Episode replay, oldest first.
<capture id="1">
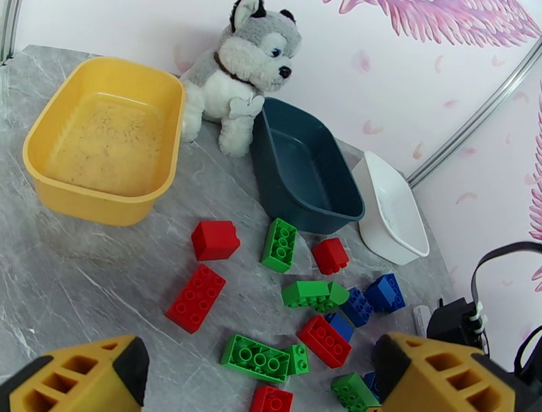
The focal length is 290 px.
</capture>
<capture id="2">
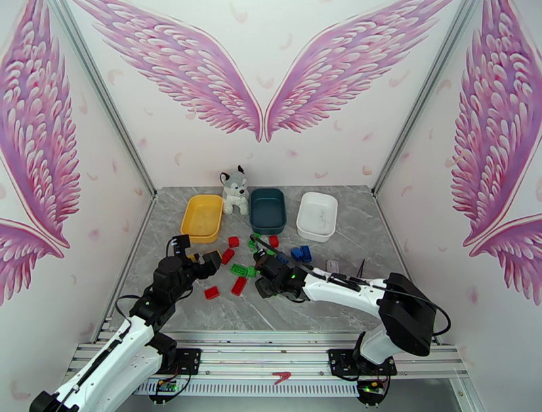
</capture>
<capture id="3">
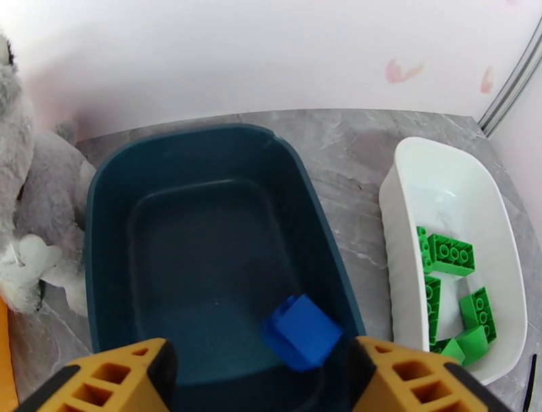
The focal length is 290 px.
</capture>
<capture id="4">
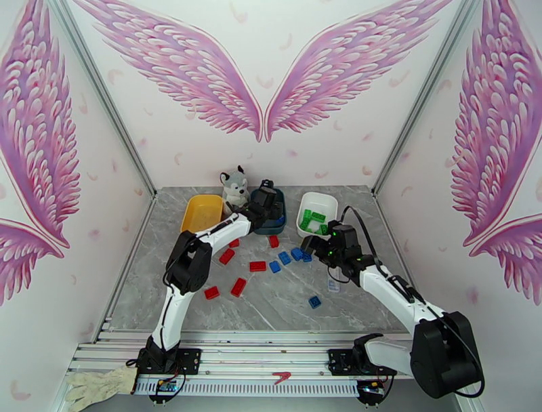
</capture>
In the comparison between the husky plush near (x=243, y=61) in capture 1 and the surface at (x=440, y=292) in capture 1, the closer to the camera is the husky plush near (x=243, y=61) in capture 1.
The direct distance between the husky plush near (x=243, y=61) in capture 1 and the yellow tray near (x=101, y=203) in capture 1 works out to 225 mm.
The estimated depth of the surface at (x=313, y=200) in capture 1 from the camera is 470 mm.
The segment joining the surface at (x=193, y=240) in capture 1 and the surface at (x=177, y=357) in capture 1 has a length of 128 mm.
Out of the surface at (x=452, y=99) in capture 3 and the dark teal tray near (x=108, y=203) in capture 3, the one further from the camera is the surface at (x=452, y=99) in capture 3.
